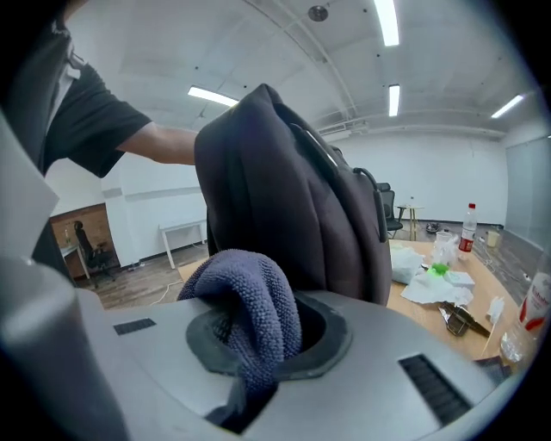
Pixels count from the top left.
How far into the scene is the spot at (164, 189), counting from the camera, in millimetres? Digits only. 2440
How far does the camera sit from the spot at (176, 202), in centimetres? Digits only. 269.6
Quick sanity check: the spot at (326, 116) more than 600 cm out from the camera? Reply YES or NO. NO
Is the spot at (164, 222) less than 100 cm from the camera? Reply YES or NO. NO
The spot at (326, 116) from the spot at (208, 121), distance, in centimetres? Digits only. 349.1
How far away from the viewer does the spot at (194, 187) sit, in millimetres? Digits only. 2978
